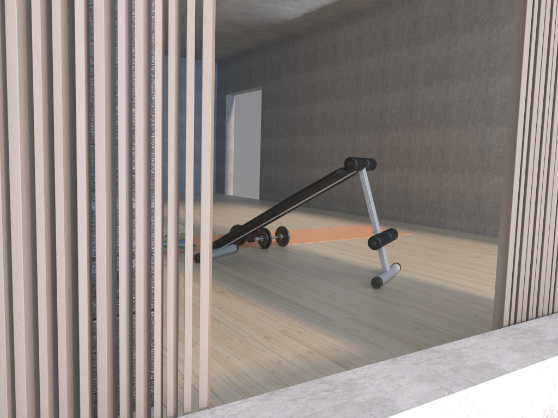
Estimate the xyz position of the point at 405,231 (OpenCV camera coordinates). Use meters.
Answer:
(1.36, 0.24, 5.17)

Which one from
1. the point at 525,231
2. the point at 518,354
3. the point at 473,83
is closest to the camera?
the point at 518,354

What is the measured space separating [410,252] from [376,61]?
3.27m

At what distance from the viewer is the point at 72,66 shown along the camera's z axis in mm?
754

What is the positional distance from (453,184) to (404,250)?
1.69 m

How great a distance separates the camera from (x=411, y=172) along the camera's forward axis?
19.2ft

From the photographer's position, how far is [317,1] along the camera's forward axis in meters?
6.20

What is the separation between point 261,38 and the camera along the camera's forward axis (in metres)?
8.15

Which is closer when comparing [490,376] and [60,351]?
[60,351]

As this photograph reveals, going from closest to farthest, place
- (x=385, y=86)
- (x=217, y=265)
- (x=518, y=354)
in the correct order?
(x=518, y=354) → (x=217, y=265) → (x=385, y=86)

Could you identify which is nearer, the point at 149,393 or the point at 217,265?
the point at 149,393

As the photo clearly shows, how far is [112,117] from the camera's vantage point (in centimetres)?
78

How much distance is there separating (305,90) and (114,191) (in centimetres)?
709

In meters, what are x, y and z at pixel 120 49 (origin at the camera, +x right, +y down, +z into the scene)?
(-0.25, -0.25, 0.75)

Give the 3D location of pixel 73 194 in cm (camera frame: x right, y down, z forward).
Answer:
(-33, -2, 77)

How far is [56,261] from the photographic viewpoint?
0.73 meters

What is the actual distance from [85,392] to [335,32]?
6902 mm

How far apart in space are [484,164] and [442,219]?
0.80 m

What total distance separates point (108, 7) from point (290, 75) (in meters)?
7.48

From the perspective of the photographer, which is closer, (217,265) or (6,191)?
(6,191)

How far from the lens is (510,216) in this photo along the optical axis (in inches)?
54.1

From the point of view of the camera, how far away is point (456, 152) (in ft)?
17.4

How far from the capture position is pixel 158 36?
0.78 m
